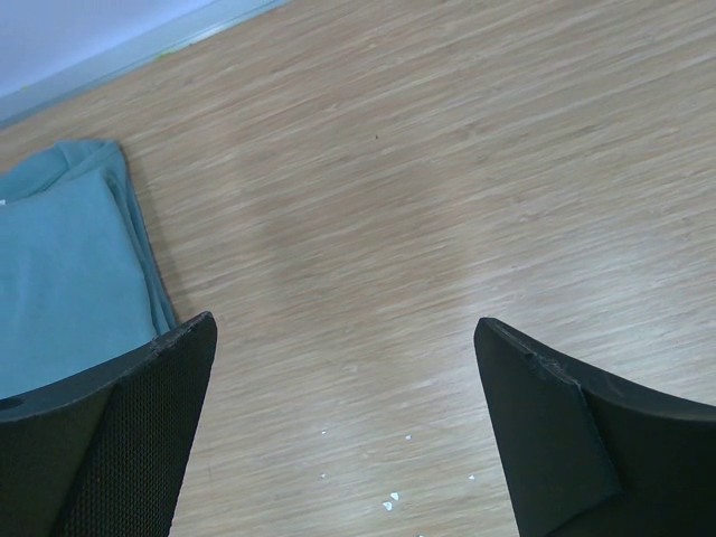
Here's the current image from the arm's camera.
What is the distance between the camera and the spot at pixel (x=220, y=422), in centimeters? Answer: 39.1 centimeters or so.
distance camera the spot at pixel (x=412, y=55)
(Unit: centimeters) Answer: Maybe 36.1 centimeters.
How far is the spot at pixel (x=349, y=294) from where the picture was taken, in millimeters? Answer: Roughly 371 millimeters.
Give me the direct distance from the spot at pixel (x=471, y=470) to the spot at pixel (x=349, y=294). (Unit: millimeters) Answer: It's about 174 millimeters.
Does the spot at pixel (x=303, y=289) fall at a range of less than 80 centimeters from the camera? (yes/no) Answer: yes
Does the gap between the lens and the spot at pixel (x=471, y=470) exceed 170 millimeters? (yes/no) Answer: yes
